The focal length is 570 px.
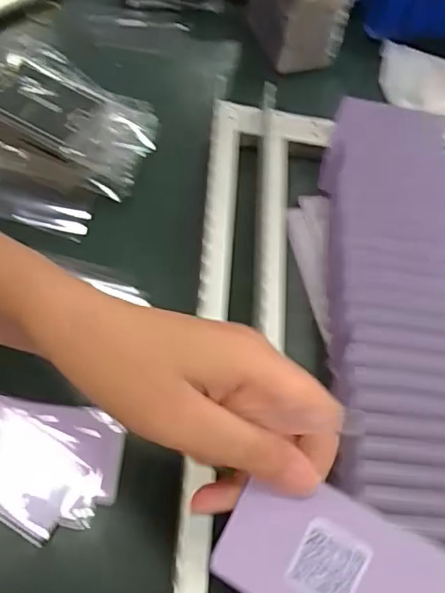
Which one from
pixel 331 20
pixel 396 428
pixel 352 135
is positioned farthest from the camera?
pixel 331 20

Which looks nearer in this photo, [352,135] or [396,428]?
[396,428]

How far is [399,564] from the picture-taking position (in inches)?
8.40

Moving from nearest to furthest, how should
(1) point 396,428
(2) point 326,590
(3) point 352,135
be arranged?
(2) point 326,590, (1) point 396,428, (3) point 352,135

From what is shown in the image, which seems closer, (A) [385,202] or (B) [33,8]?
(A) [385,202]

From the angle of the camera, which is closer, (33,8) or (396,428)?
(396,428)

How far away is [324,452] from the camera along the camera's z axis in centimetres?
22.7

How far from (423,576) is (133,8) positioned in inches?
21.93

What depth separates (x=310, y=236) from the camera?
48.7 centimetres

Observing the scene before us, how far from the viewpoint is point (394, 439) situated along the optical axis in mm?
403

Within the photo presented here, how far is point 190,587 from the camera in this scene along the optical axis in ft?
1.039

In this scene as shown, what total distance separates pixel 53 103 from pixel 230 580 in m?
0.358

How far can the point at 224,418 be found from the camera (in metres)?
0.222

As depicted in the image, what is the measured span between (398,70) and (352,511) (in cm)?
45.7

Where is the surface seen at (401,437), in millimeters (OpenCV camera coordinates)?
(130, 103, 405)

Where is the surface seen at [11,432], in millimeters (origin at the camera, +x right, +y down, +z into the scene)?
(-134, 87, 358)

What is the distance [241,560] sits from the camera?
0.748ft

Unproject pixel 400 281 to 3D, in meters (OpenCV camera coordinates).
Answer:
(0.148, -0.012, 0.468)

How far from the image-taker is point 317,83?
55.2cm

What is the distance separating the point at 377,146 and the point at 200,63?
0.209m

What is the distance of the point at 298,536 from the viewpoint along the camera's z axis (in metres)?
0.225
